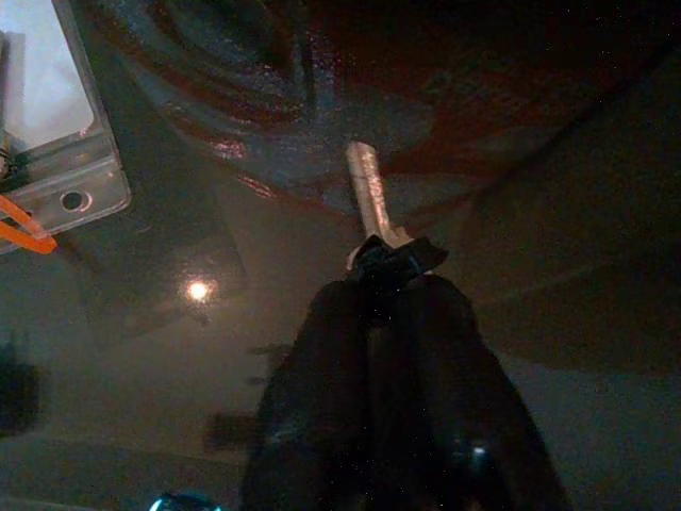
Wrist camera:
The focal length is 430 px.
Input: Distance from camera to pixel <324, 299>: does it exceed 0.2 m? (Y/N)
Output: N
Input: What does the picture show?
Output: A dim view of a black gripper holding a slim metallic piece above a glossy surface, with a clear plastic item and an orange strip at the upper left.
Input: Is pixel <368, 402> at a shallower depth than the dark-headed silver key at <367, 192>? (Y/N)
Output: Y
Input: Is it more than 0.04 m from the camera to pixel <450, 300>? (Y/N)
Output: Y
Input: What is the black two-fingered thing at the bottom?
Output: a robot gripper
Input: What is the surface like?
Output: dark, glossy and reflective
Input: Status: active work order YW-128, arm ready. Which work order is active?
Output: YW-128
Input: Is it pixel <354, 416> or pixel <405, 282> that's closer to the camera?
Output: Pixel <354, 416>
